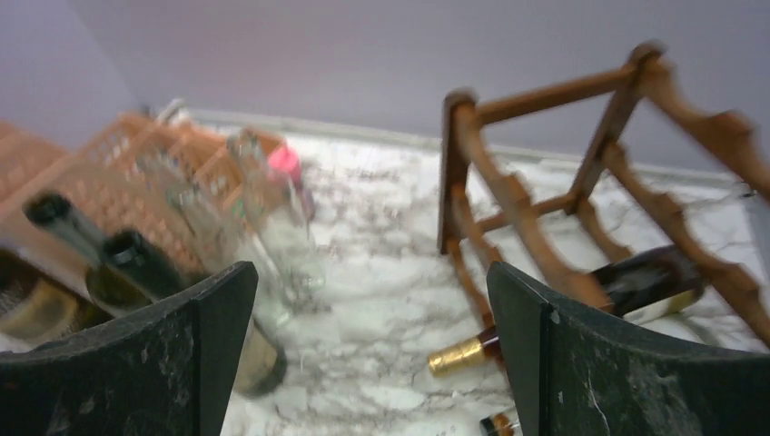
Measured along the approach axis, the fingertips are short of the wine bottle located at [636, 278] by 15.0 cm.
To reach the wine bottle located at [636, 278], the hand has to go right.
